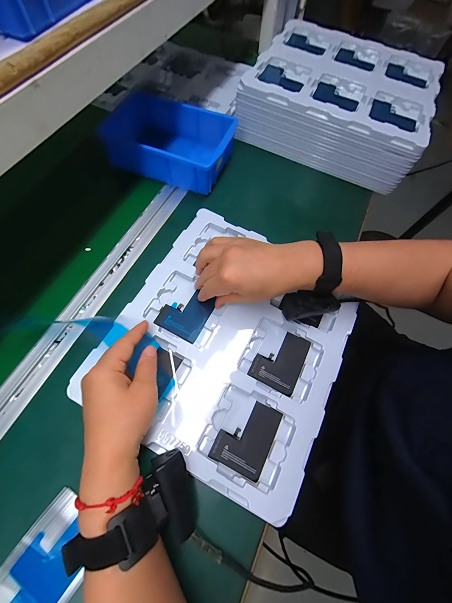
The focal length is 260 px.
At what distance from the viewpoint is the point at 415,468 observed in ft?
0.74

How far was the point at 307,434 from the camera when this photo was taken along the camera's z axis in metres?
0.30

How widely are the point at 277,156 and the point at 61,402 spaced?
0.54 m

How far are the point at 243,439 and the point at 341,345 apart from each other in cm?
17.2

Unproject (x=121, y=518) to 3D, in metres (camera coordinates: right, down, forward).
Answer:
(-0.081, 0.169, 0.203)

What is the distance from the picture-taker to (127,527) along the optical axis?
201 mm

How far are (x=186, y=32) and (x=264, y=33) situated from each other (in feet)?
0.91

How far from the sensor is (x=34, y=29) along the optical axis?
0.646ft

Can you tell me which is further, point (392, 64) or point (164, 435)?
point (392, 64)

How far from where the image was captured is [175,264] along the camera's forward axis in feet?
1.23

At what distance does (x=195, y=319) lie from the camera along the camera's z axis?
0.35 m

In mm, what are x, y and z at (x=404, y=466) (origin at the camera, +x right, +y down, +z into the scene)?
(160, 148, 234)

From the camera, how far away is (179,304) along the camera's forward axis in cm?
35.7

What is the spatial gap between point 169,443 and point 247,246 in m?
0.23

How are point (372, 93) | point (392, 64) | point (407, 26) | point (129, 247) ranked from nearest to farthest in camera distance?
point (129, 247)
point (372, 93)
point (392, 64)
point (407, 26)

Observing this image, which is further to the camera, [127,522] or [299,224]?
[299,224]

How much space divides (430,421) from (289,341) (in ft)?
0.53

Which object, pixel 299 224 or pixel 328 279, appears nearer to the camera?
pixel 328 279

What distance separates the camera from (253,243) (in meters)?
0.30

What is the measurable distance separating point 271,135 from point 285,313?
1.150 feet

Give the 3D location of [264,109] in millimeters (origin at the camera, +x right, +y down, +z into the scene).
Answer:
(67, -331, 450)

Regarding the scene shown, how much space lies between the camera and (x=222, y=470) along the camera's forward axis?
28.8 cm

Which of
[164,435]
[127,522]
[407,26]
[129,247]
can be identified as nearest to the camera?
[127,522]
